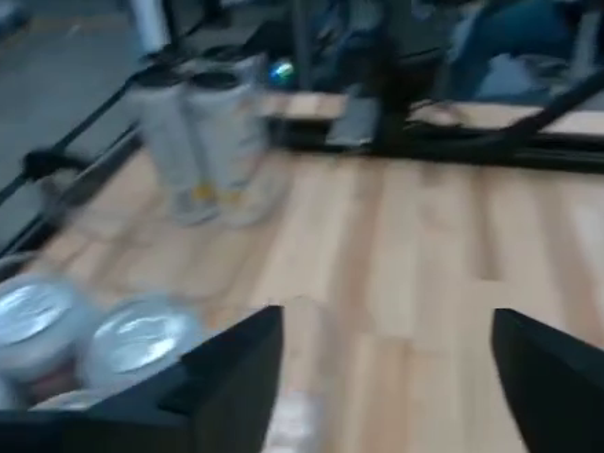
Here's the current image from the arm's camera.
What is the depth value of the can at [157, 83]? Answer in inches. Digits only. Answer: 17.3
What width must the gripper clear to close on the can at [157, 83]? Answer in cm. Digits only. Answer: 5.1
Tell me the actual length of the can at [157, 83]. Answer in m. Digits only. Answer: 0.166
